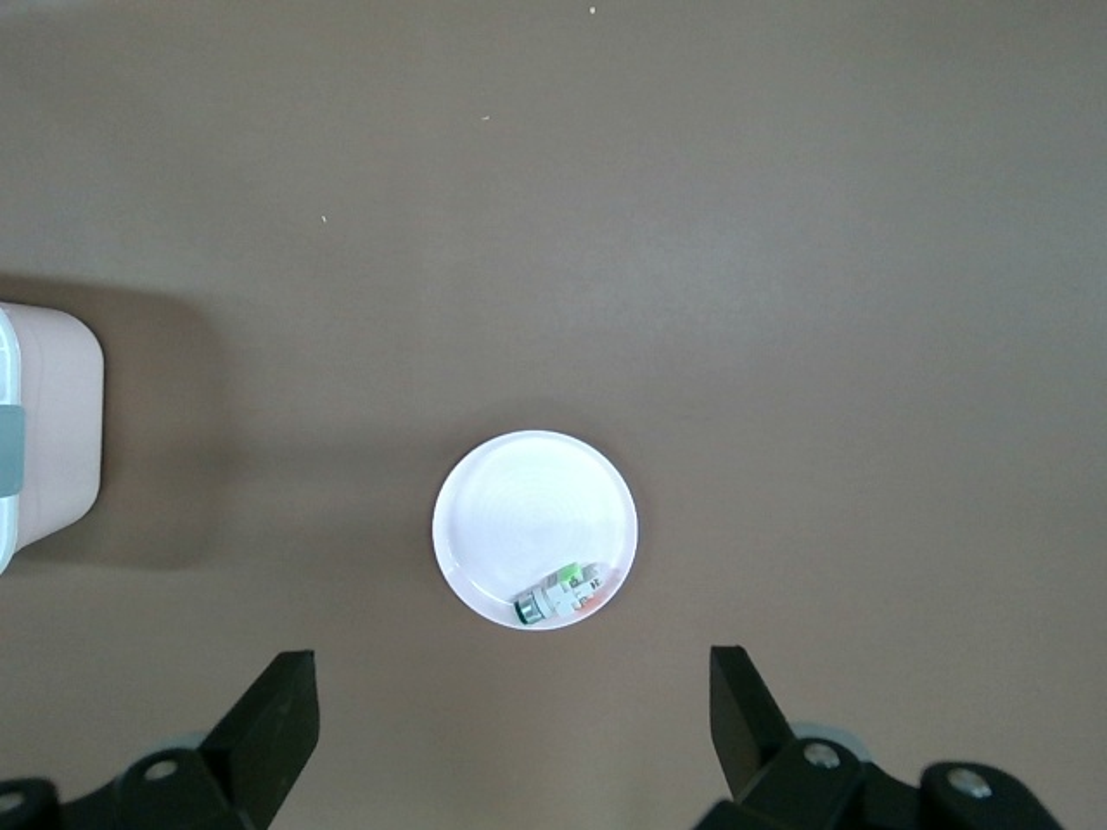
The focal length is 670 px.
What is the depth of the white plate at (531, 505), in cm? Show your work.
Physical size ≈ 18.3 cm
Edge pixels: (433, 529), (635, 529)
Size in pixels = 635 - 433 = 202 px
Distance from the camera = focal length × physical size / size in pixels = 670 × 18.3 / 202 = 60.7 cm
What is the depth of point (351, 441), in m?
0.611
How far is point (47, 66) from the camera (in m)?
0.578
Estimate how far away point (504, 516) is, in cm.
61.6
